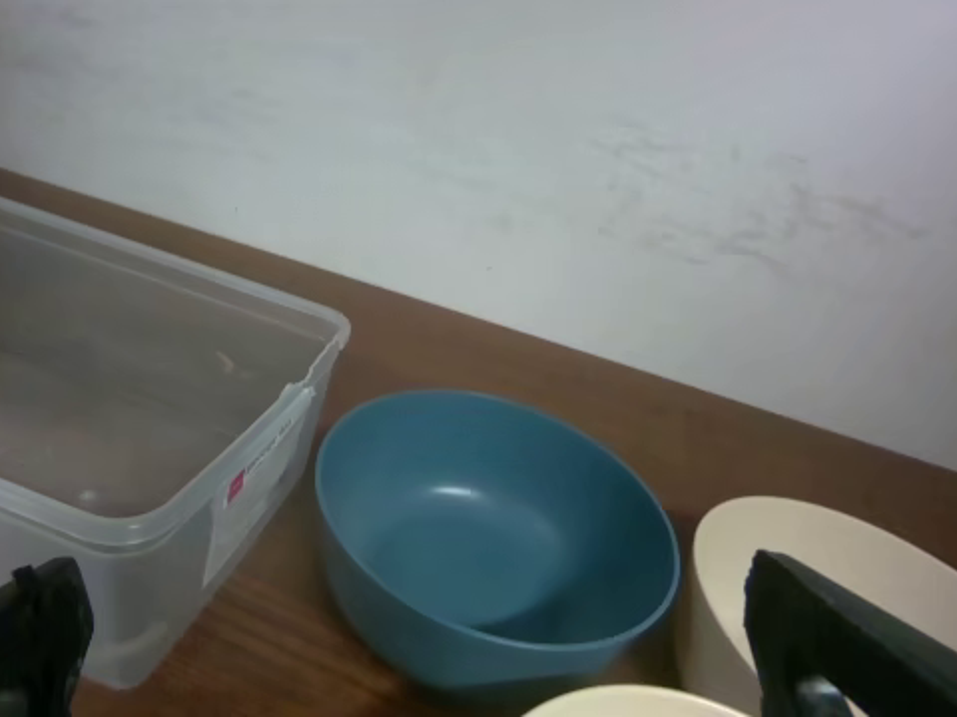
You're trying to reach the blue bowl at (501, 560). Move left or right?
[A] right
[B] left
[A] right
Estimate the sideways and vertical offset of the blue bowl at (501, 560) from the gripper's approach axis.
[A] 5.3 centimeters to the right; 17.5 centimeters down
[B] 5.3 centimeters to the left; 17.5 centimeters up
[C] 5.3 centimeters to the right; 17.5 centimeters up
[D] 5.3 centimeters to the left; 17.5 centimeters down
[A] 5.3 centimeters to the right; 17.5 centimeters down
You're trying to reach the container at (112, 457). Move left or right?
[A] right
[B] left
[B] left
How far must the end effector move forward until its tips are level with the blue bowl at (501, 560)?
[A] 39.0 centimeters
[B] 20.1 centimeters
[B] 20.1 centimeters
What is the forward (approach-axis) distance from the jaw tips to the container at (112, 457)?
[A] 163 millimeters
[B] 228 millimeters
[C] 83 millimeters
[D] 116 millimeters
[B] 228 millimeters
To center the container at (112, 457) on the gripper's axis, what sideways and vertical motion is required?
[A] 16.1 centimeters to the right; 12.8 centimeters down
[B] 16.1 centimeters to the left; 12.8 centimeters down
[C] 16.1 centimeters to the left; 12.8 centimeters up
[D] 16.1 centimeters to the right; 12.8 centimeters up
[B] 16.1 centimeters to the left; 12.8 centimeters down
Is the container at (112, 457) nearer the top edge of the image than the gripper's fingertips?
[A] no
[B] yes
[B] yes
